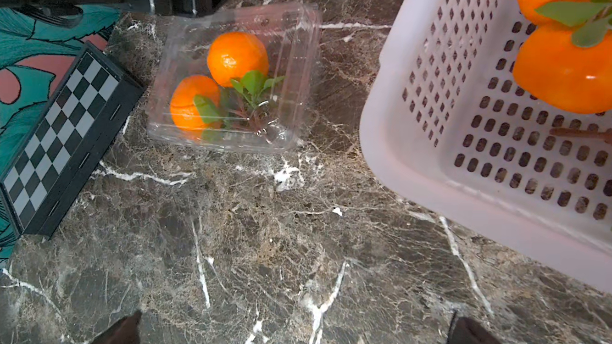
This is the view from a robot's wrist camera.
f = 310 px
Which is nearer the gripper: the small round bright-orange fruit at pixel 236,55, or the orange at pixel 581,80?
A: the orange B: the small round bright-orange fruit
A
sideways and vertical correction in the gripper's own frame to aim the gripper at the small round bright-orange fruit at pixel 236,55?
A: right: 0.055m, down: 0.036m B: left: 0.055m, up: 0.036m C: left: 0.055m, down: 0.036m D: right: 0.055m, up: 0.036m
B
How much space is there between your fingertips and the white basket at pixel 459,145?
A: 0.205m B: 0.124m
A
